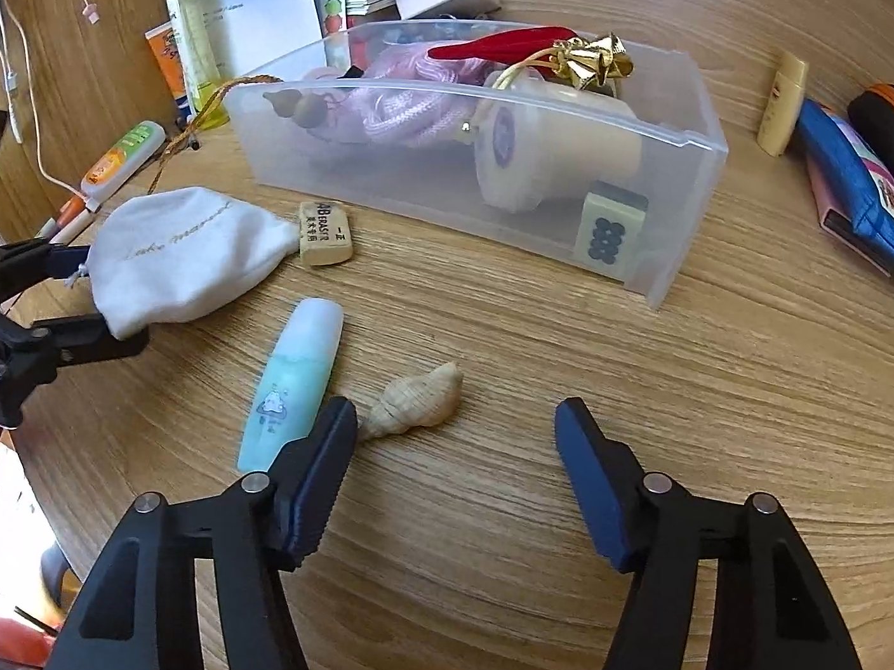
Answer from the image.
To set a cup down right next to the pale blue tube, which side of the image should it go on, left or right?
Left.

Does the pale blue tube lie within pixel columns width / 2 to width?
No.

